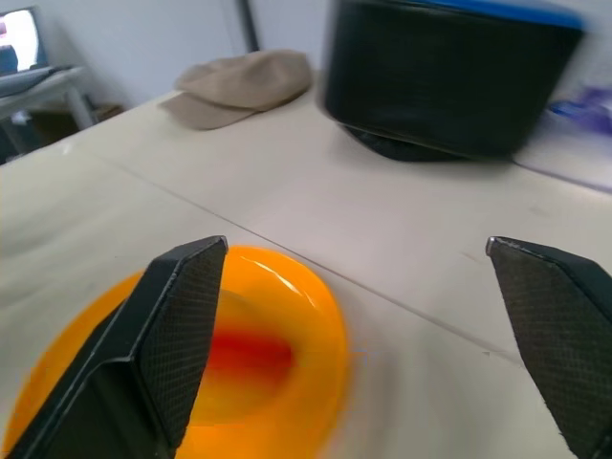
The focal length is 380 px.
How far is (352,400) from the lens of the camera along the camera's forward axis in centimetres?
20.0

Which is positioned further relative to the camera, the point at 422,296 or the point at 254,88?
the point at 254,88

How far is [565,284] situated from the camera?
0.07 m

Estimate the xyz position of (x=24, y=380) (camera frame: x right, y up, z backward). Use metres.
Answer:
(-0.179, -0.098, -0.242)

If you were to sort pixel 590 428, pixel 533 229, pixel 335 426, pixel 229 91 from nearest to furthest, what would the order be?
pixel 590 428
pixel 335 426
pixel 533 229
pixel 229 91

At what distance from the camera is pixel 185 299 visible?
2.89 inches

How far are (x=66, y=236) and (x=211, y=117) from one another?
27.6 cm

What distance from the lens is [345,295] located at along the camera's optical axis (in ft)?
0.86

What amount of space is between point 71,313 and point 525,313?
31.1cm

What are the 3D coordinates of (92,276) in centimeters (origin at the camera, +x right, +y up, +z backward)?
(-18.1, -4.2, -32.6)

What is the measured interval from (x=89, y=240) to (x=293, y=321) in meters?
0.25

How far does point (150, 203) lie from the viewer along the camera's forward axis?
1.367ft

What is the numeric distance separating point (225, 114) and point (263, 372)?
448mm

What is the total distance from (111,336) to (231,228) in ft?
0.97

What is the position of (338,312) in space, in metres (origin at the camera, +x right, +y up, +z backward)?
(0.024, -0.053, -0.240)

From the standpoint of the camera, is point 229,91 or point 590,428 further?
point 229,91

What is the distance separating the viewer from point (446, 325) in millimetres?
230

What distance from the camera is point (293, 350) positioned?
0.743 feet

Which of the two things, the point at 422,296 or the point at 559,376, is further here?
the point at 422,296

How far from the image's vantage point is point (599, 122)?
1.160ft

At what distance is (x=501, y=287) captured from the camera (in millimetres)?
95

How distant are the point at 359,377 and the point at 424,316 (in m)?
0.06

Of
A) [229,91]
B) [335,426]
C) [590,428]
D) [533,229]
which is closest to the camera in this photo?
[590,428]
